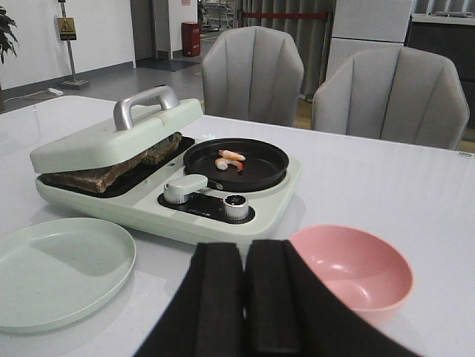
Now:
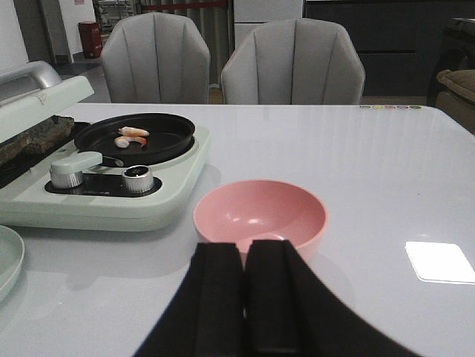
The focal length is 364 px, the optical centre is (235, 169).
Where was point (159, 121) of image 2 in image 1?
[256, 148]
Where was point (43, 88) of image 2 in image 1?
[165, 109]
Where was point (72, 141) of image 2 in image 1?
[180, 157]
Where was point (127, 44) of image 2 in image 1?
[227, 55]
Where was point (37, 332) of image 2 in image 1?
[141, 328]
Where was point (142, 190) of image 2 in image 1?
[237, 218]
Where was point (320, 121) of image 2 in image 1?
[413, 165]
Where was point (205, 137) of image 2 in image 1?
[297, 171]
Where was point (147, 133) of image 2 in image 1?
[243, 158]
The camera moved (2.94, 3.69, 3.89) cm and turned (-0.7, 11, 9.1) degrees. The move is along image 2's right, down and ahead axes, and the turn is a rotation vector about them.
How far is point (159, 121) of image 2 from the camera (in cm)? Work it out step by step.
Match in image 1: (256, 148)
Lens distortion: small
With the camera's turn undone = (256, 148) rotated by (0.7, -11, -9.1) degrees = (182, 146)
Disparity in y = 146 - 121 = 25 px
Pixels from centre = 146 - 169 = -23 px
Depth = (focal length · move down - pixels from centre · move ahead) / disparity = (364 · 3.69 - (-23) · 3.89) / 25 = (1343.16 - (-89.47)) / 25 = 1432.63 / 25 = 57.3 cm
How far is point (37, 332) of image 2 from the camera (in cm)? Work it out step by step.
Match in image 1: (141, 328)
Lens distortion: small
With the camera's turn undone = (141, 328) rotated by (0.7, -11, -9.1) degrees = (91, 352)
Disparity in x = 91 - 37 = 54 px
Pixels from centre = 91 - 235 = -144 px
Depth = (focal length · move right - pixels from centre · move ahead) / disparity = (364 · 2.94 - (-144) · 3.89) / 54 = (1070.16 - (-560.16)) / 54 = 1630.32 / 54 = 30.2 cm
